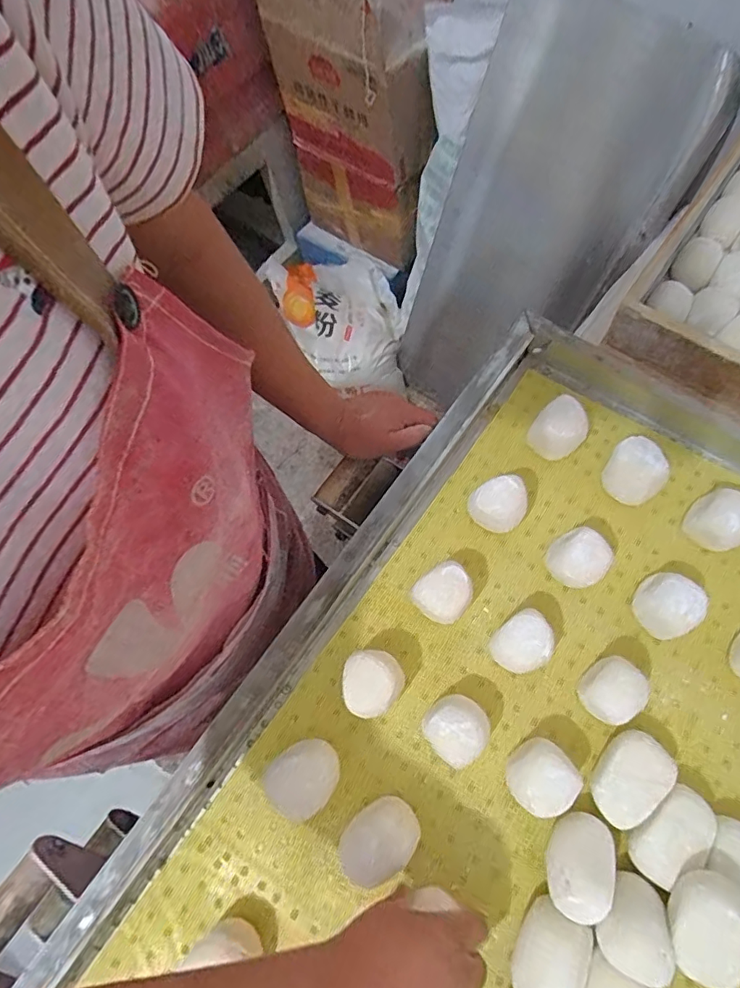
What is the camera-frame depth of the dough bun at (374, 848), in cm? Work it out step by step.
Edges: (341, 870), (416, 816)
True size parallel to the image plane ≈ 7.7 cm
Size in the image = √((416 - 341)² + (870 - 816)²) = 92 px
Focal length ≈ 500 px
Distance = focal length × true size / size in the image = 500 × 7.7 / 92 = 41.8 cm
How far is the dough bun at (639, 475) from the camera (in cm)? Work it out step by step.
Edges: (653, 441), (617, 501)
True size parallel to the image plane ≈ 7.3 cm
Size in the image = √((653 - 617)² + (501 - 441)²) = 70 px
Distance = focal length × true size / size in the image = 500 × 7.3 / 70 = 52.1 cm
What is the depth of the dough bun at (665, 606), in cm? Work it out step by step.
Edges: (631, 606), (708, 606)
True size parallel to the image plane ≈ 7.2 cm
Size in the image = 708 - 631 = 77 px
Distance = focal length × true size / size in the image = 500 × 7.2 / 77 = 46.8 cm
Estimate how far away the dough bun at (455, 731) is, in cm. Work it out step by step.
Edges: (433, 706), (480, 754)
True size parallel to the image plane ≈ 5.9 cm
Size in the image = √((480 - 433)² + (754 - 706)²) = 67 px
Distance = focal length × true size / size in the image = 500 × 5.9 / 67 = 44.0 cm
